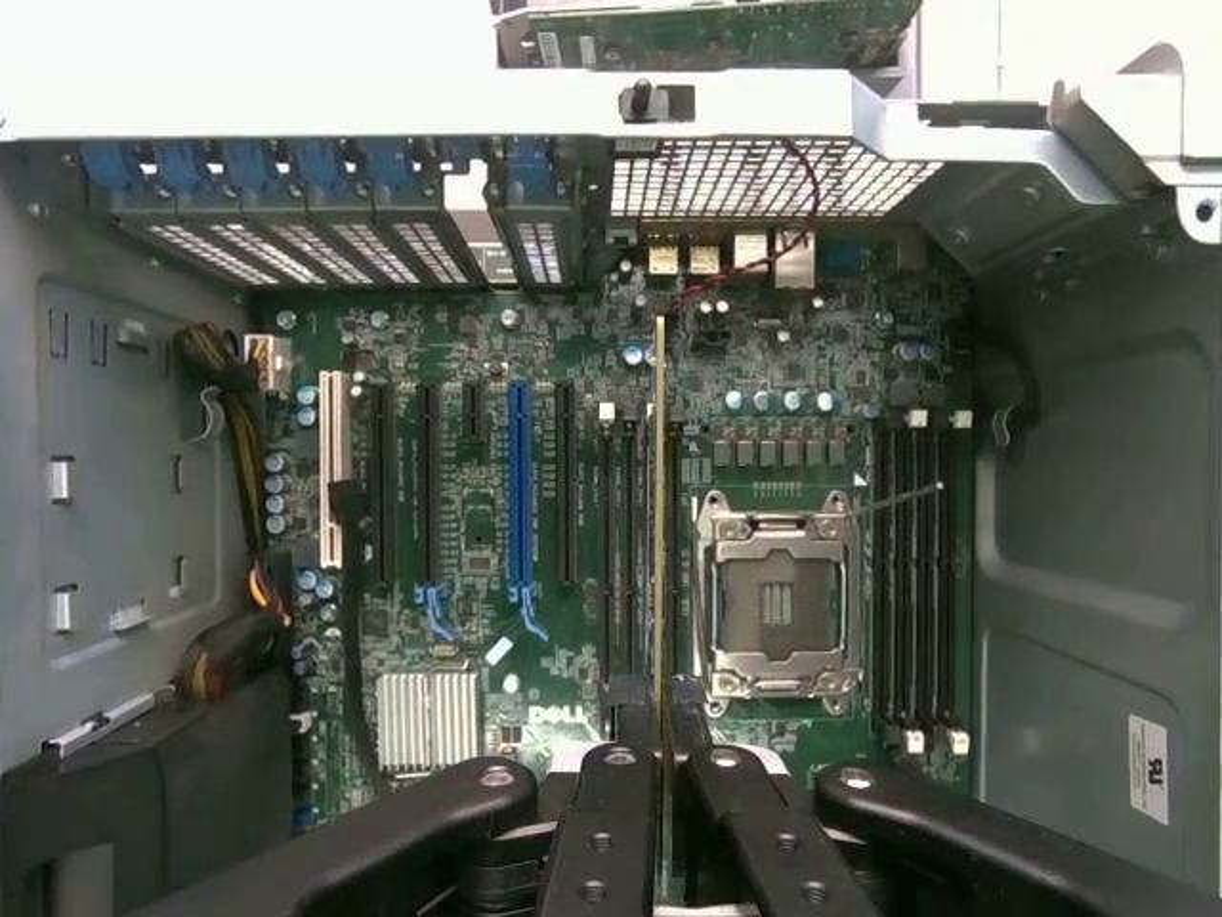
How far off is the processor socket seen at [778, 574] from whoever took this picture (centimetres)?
33.9 cm

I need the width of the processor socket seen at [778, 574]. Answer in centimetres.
7.3 cm

